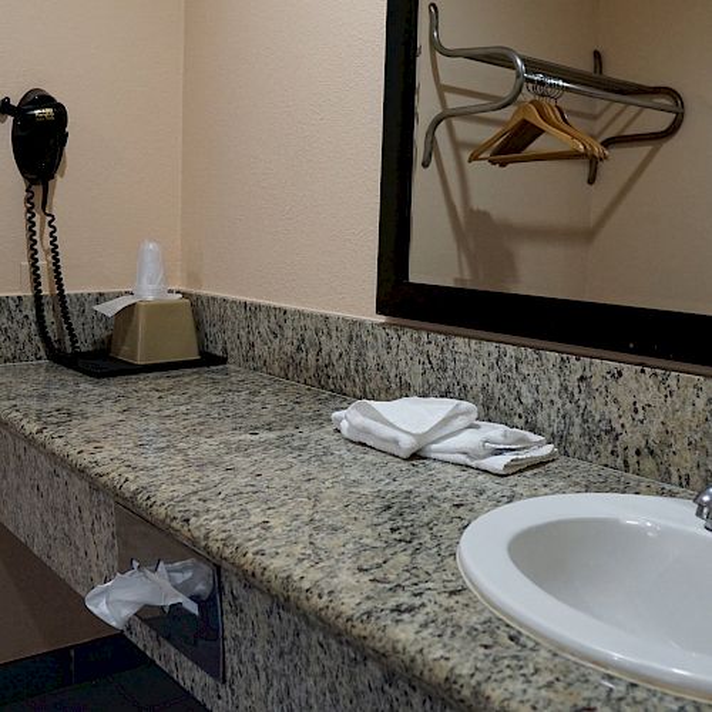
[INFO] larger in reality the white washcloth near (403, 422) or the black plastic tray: The black plastic tray
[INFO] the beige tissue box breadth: 0.5 ft
